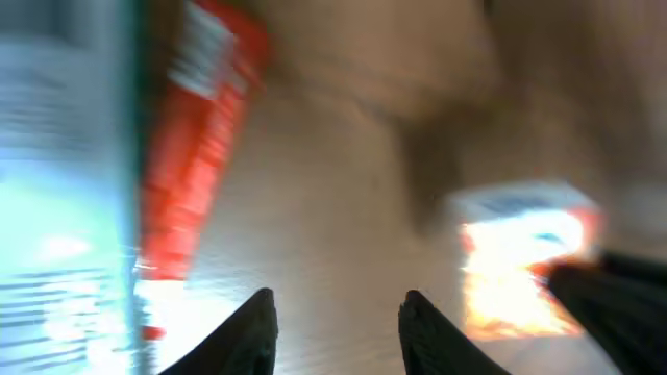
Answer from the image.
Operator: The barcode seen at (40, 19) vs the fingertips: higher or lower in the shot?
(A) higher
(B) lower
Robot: A
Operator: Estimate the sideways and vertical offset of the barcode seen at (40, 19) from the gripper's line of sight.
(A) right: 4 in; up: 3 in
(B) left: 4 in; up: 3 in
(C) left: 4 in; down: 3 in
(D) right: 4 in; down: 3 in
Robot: B
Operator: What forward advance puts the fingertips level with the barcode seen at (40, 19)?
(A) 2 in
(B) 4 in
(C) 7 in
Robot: A
